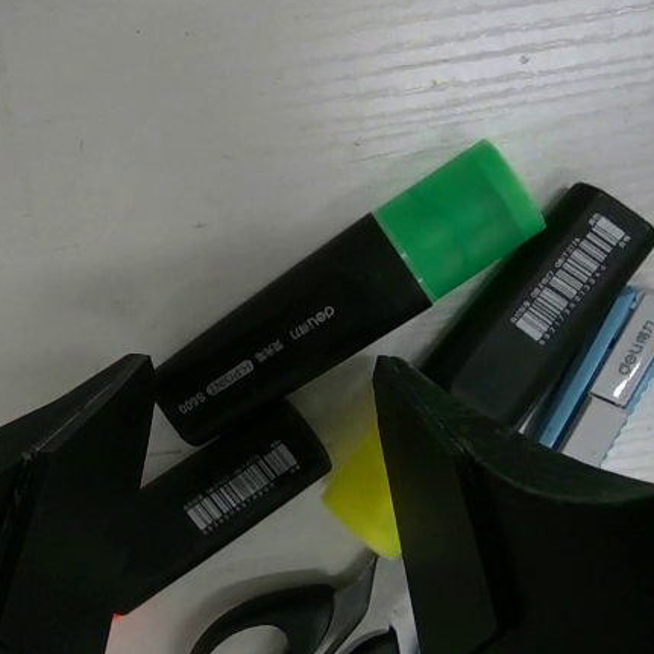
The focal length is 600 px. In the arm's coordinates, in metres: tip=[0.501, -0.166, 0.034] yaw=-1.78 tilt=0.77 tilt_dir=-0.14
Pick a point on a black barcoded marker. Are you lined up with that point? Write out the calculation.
Black barcoded marker: at (228, 484)
Spot straight below the gripper: (261, 367)
Offset right in the picture ≈ -0.009 m
Offset up in the picture ≈ -0.031 m
Picture right, in the arm's axes = (cos(yaw), sin(yaw)) = (cos(-1.78), sin(-1.78)) = (-0.208, -0.978)
Picture up, in the arm's axes = (-sin(yaw), cos(yaw)) = (0.978, -0.208)
Move = offset right × picture right + offset up × picture up = -0.009 × (-0.208, -0.978) + (-0.031) × (0.978, -0.208) = (-0.028, 0.015) m
Goal = tip + move = (0.501, -0.166) + (-0.028, 0.015) = (0.473, -0.151) m
Length of the move = √((-0.028)² + 0.015²) = 0.032 m
Lined up (within 0.02 m)? 0.032 ≥ 0.02, so no
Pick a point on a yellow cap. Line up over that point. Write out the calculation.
Yellow cap: at (364, 484)
Spot straight below the gripper: (261, 367)
Offset right in the picture ≈ 0.026 m
Offset up in the picture ≈ -0.030 m
Picture right, in the arm's axes = (cos(yaw), sin(yaw)) = (cos(-1.78), sin(-1.78)) = (-0.208, -0.978)
Picture up, in the arm's axes = (-sin(yaw), cos(yaw)) = (0.978, -0.208)
Move = offset right × picture right + offset up × picture up = 0.026 × (-0.208, -0.978) + (-0.030) × (0.978, -0.208) = (-0.035, -0.019) m
Goal = tip + move = (0.501, -0.166) + (-0.035, -0.019) = (0.466, -0.185) m
Length of the move = √((-0.035)² + (-0.019)²) = 0.040 m
Lined up before moving (within 0.02 m)? 0.040 ≥ 0.02, so no
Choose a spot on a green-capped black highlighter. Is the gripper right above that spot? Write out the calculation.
Green-capped black highlighter: at (374, 287)
Spot straight below the gripper: (261, 367)
Offset right in the picture ≈ 0.027 m
Offset up in the picture ≈ 0.021 m
Picture right, in the arm's axes = (cos(yaw), sin(yaw)) = (cos(-1.78), sin(-1.78)) = (-0.208, -0.978)
Picture up, in the arm's axes = (-sin(yaw), cos(yaw)) = (0.978, -0.208)
Move = offset right × picture right + offset up × picture up = 0.027 × (-0.208, -0.978) + 0.021 × (0.978, -0.208) = (0.015, -0.031) m
Goal = tip + move = (0.501, -0.166) + (0.015, -0.031) = (0.516, -0.197) m
Length of the move = √(0.015² + (-0.031)²) = 0.034 m
Lined up (within 0.02 m)? 0.034 ≥ 0.02, so no
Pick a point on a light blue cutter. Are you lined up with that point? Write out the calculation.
Light blue cutter: at (622, 364)
Spot straight below the gripper: (261, 367)
Offset right in the picture ≈ 0.090 m
Offset up in the picture ≈ 0.002 m
Picture right, in the arm's axes = (cos(yaw), sin(yaw)) = (cos(-1.78), sin(-1.78)) = (-0.208, -0.978)
Picture up, in the arm's axes = (-sin(yaw), cos(yaw)) = (0.978, -0.208)
Move = offset right × picture right + offset up × picture up = 0.090 × (-0.208, -0.978) + 0.002 × (0.978, -0.208) = (-0.017, -0.088) m
Goal = tip + move = (0.501, -0.166) + (-0.017, -0.088) = (0.484, -0.254) m
Length of the move = √((-0.017)² + (-0.088)²) = 0.090 m
Lined up (within 0.02 m)? 0.090 ≥ 0.02, so no
